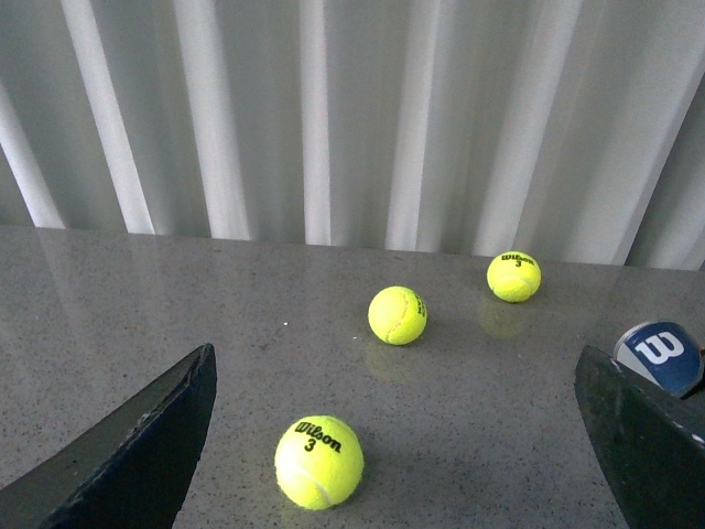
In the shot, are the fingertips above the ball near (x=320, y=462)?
Yes.
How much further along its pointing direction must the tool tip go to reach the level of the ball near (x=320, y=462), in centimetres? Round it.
13 cm.
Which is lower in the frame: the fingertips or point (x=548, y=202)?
The fingertips.
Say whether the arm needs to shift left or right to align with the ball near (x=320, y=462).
Left.
